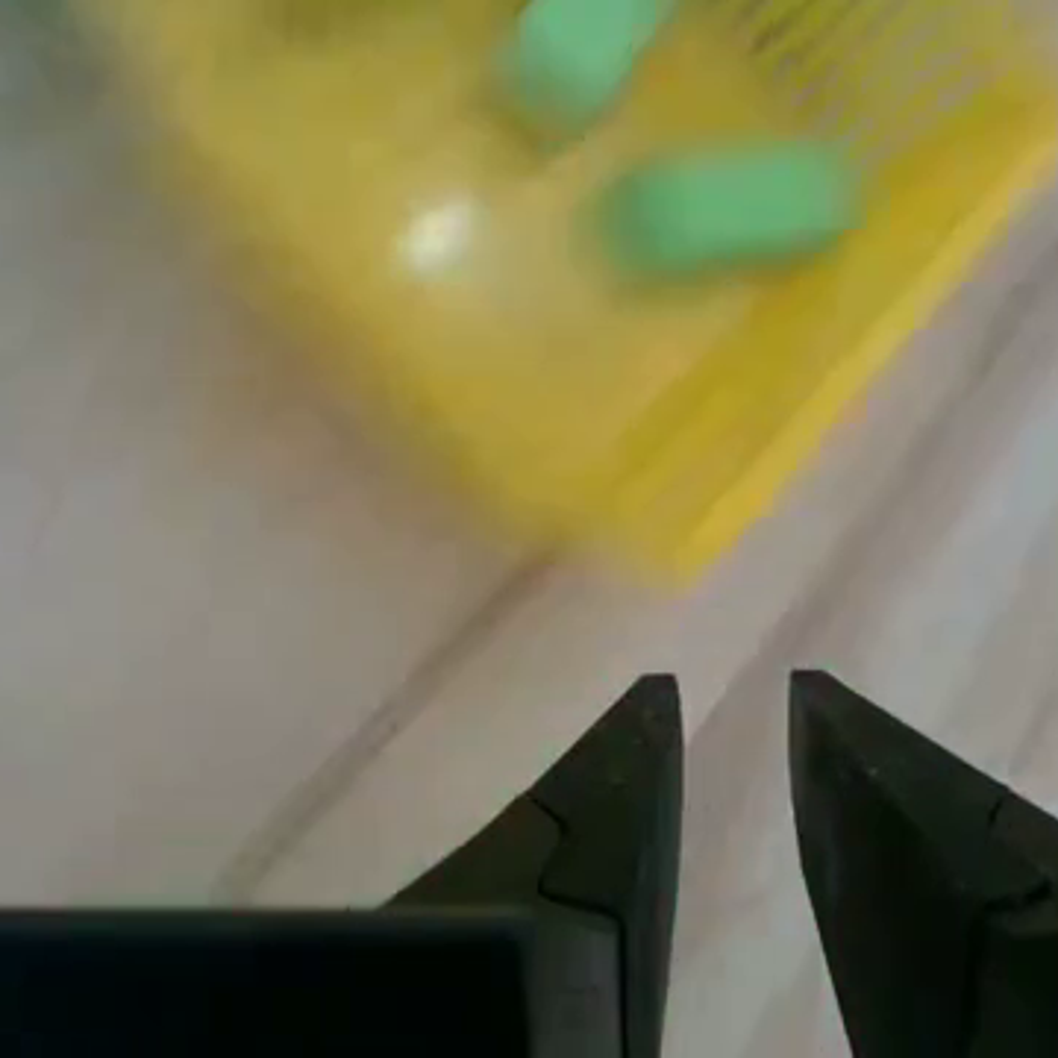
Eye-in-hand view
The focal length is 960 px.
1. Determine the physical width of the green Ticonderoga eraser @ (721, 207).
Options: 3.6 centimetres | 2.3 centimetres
2.3 centimetres
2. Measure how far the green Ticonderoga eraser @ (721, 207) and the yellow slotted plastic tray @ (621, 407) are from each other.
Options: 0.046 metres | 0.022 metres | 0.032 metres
0.046 metres
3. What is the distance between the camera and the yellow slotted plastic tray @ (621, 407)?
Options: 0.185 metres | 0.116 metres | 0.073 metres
0.185 metres
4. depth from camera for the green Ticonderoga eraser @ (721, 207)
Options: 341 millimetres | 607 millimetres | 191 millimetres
191 millimetres
